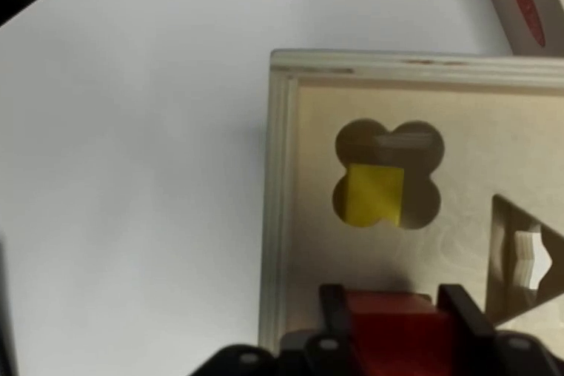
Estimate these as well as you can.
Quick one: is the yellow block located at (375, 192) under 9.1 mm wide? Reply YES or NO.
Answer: NO
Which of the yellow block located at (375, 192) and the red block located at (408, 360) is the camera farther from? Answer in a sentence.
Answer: When the yellow block located at (375, 192) and the red block located at (408, 360) are compared by camera distance, the farther is the yellow block.
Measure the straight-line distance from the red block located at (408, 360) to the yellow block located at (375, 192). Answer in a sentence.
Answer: Measured in 3D, the distance from the red block located at (408, 360) to the yellow block located at (375, 192) is 6.7 cm.
